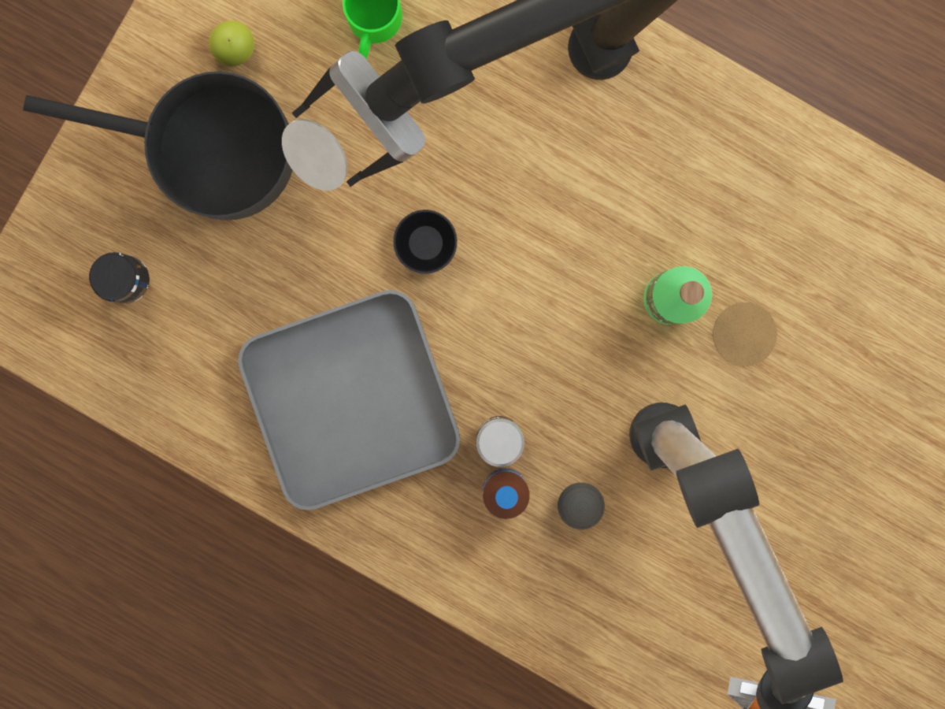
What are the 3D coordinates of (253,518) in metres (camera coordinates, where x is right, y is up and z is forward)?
(-0.400, -0.300, 3.791)

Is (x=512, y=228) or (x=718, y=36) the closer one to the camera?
(x=512, y=228)

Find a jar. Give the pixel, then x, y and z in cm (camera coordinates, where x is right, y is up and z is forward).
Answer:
[119,278], at (-48.3, 10.4, 283.4)

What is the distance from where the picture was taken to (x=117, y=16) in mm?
3787

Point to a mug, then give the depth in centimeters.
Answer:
(372, 20), 294.8 centimeters

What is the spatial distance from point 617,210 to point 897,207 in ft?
1.31

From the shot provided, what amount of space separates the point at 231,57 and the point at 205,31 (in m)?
0.08

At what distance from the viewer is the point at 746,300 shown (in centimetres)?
295.3

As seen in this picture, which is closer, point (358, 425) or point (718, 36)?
point (358, 425)

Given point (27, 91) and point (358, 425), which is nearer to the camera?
point (358, 425)

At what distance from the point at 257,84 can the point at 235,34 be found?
4.07 inches

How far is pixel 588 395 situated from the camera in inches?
116.29

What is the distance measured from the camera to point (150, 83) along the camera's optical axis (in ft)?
9.69

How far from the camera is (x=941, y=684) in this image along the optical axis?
2.96 meters

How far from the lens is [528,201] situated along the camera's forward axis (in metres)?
2.95

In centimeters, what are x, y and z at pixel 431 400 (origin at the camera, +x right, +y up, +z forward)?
(-5.9, -6.6, 295.1)

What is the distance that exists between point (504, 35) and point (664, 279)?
1.601ft

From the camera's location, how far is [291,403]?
295.1 centimetres

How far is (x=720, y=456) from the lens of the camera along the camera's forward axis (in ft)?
7.84
